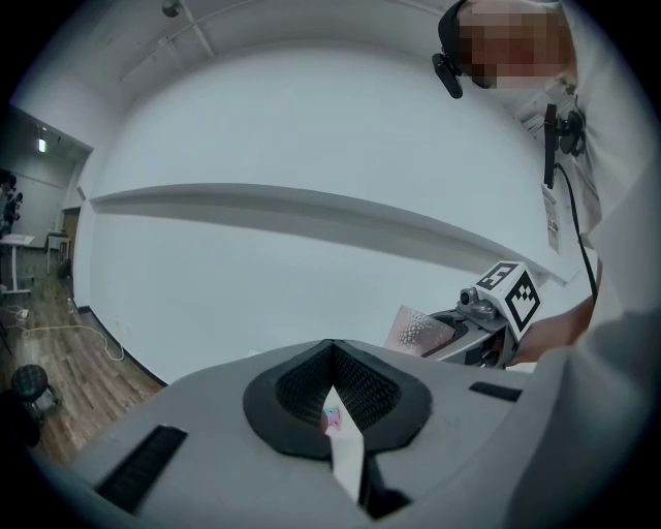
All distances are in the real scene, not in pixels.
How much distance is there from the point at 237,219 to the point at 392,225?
767 millimetres

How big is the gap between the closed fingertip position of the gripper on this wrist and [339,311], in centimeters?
60.5

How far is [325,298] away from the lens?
694mm

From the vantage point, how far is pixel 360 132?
563 millimetres

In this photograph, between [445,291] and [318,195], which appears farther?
[445,291]

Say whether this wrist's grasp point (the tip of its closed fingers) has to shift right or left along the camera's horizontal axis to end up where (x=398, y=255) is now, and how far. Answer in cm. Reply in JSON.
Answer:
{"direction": "right", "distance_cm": 29.9}

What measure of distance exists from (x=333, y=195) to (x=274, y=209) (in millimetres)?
305

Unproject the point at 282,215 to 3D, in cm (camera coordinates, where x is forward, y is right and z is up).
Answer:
(69.9, -23.7, 23.2)

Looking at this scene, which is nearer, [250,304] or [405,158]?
[405,158]

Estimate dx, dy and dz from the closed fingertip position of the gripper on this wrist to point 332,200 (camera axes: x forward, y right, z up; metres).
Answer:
(0.522, -0.012, 0.323)

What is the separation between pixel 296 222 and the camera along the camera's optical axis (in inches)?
27.52

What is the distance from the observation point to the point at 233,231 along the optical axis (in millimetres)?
695

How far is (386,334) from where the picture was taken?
69.5cm

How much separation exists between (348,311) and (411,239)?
45.8 cm

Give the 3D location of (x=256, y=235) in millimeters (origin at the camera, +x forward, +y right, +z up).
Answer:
(696, -364, 142)

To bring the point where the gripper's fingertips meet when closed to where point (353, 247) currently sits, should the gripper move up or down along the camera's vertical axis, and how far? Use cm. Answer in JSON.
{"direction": "up", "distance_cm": 13.2}

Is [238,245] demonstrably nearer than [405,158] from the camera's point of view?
No

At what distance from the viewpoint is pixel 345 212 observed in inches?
27.69

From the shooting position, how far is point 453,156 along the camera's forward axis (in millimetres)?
576

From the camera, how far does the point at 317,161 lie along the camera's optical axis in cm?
55.5

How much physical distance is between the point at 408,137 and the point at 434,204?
346mm

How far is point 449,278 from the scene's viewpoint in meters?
0.708

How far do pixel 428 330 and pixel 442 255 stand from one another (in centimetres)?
72.8

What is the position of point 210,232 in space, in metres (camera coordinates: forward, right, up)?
(0.694, -0.647, 0.168)

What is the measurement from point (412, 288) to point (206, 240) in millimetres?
1086
